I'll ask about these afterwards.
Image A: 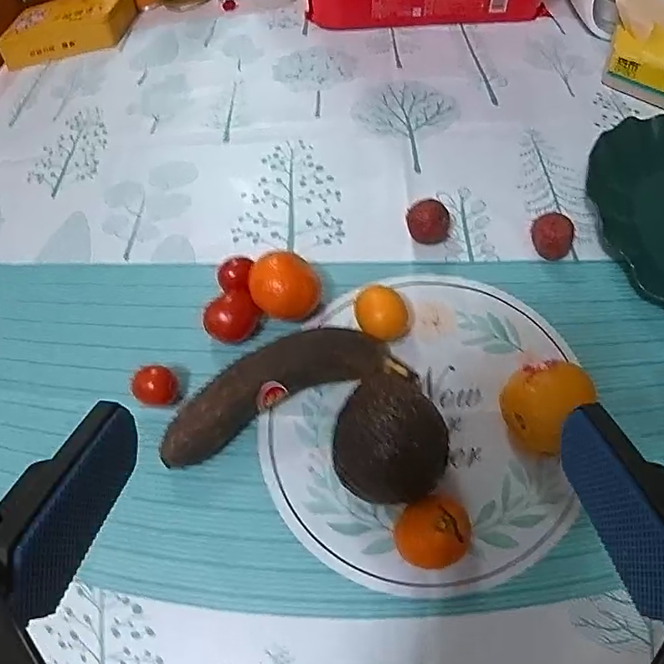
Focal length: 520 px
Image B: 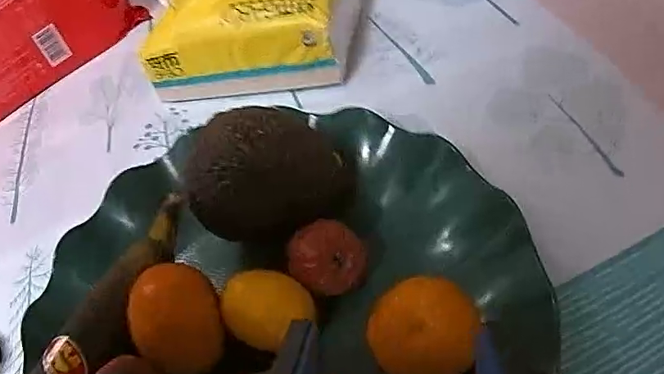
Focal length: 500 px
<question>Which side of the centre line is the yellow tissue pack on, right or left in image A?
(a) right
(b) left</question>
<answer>(a)</answer>
